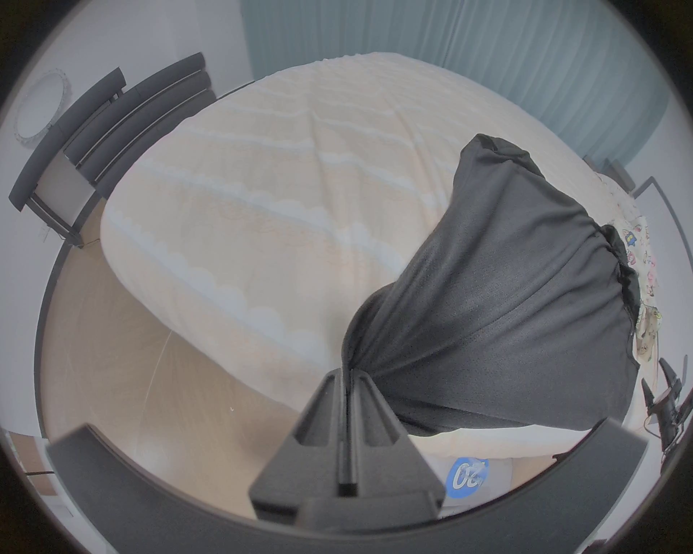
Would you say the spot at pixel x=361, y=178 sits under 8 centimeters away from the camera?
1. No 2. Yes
1. No
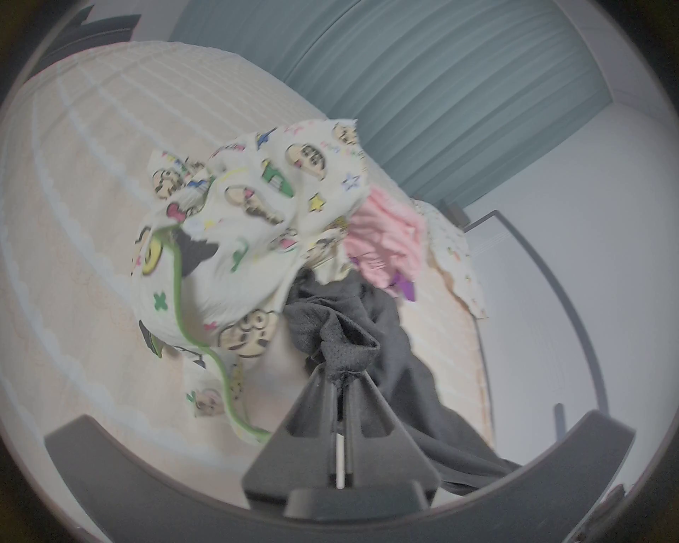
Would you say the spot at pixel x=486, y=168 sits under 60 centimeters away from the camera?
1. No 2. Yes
1. No
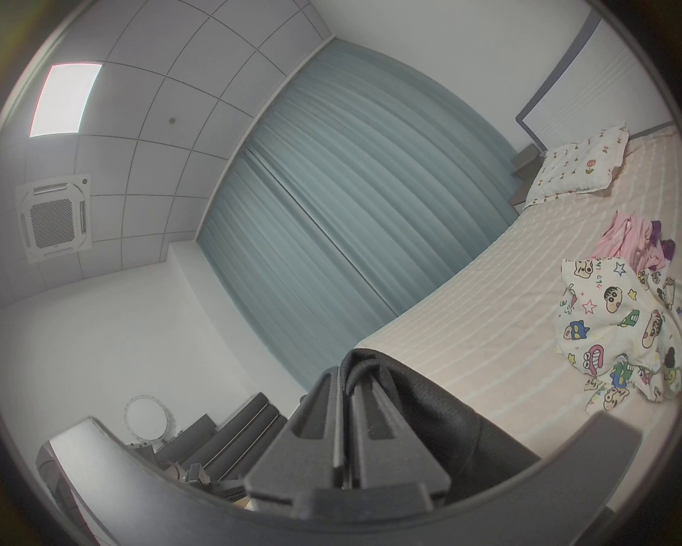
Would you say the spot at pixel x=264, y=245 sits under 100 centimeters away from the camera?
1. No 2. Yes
1. No
